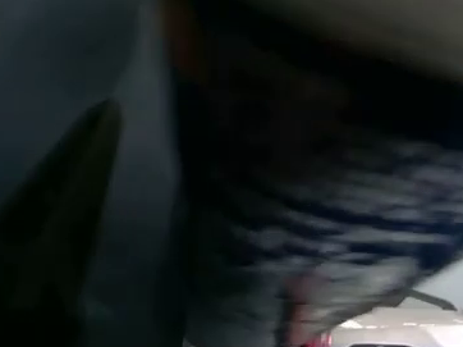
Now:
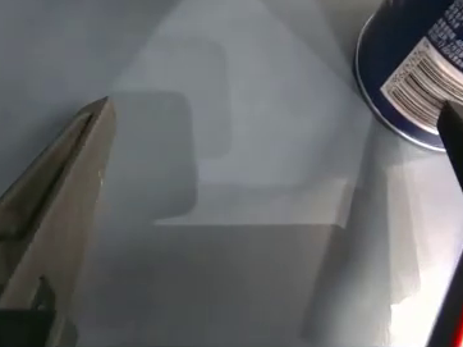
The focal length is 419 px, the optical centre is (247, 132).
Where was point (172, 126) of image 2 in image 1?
out of view
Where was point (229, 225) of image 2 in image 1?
out of view
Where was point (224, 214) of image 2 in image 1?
out of view
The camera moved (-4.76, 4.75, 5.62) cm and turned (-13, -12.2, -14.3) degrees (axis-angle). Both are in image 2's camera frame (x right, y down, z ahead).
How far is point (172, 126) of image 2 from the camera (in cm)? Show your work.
In image 1: out of view, so can't triangulate
Depth by eye ≈ 14.6 cm
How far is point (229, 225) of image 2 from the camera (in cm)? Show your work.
In image 1: out of view, so can't triangulate
Depth by eye ≈ 13.6 cm
